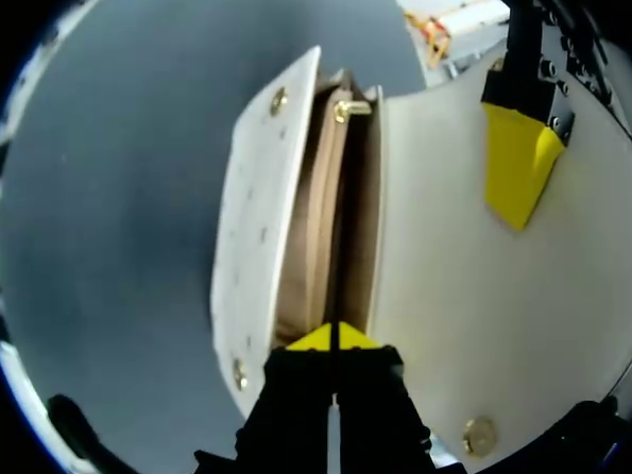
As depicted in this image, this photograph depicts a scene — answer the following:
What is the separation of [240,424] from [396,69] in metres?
0.598

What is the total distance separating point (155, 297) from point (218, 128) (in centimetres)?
15.8

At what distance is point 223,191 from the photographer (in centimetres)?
18.3

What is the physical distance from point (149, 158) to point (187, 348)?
166 mm

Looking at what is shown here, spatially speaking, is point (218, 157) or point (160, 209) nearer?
point (160, 209)

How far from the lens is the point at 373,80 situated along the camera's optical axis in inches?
11.37

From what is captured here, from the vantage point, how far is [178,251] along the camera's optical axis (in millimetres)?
163

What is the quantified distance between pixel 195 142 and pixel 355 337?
195 mm

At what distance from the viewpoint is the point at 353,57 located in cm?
26.9

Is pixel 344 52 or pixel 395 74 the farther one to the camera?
pixel 395 74

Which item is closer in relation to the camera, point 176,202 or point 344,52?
point 176,202

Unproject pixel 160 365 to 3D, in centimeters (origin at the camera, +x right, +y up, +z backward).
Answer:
(-14.3, -11.3, -14.4)

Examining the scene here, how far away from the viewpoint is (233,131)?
18.6 cm

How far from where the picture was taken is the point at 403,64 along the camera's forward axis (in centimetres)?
34.2

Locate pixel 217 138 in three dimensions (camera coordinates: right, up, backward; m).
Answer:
(-0.091, 0.089, -0.179)

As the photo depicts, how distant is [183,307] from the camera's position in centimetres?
16.2

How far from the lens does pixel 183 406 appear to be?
14.7 centimetres

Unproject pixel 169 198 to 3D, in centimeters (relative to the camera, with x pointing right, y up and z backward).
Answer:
(-12.3, 3.2, -15.9)

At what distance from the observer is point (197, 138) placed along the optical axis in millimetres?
169

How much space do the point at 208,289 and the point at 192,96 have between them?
0.181 metres

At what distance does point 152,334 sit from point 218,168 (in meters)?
0.157

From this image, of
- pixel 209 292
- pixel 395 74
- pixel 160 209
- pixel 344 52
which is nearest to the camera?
pixel 160 209

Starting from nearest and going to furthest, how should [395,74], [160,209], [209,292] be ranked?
[160,209] < [209,292] < [395,74]
